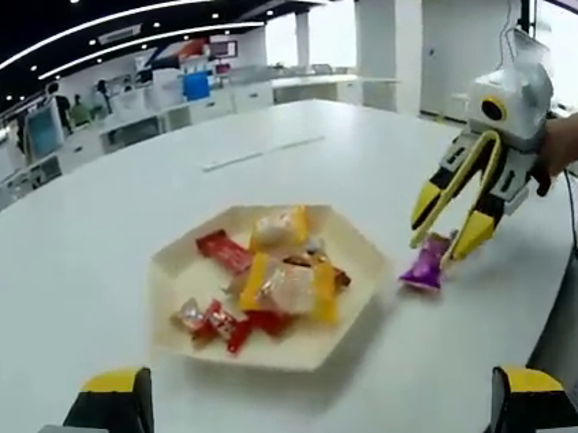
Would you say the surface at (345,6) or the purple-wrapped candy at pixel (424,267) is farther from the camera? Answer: the surface at (345,6)
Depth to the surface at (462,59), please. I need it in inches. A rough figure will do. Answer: 142 in
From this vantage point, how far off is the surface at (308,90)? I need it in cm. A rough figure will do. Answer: 331 cm
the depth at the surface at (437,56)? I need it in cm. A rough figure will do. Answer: 396 cm
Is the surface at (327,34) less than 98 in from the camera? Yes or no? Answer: no
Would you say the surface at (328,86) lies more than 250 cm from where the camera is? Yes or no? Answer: yes
